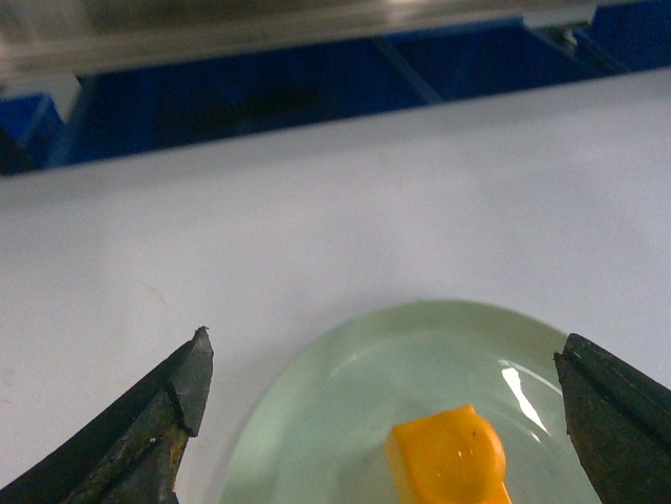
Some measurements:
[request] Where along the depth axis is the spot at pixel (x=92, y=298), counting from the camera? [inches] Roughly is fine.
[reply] 9 inches
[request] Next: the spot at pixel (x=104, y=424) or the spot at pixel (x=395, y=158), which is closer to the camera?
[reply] the spot at pixel (x=104, y=424)
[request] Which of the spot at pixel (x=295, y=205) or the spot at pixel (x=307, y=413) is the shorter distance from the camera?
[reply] the spot at pixel (x=307, y=413)
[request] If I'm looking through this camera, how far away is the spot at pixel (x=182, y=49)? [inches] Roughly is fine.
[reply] 8 inches
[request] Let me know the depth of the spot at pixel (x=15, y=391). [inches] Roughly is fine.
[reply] 8 inches
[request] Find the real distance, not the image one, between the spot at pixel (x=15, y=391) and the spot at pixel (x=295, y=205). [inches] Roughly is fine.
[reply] 7 inches
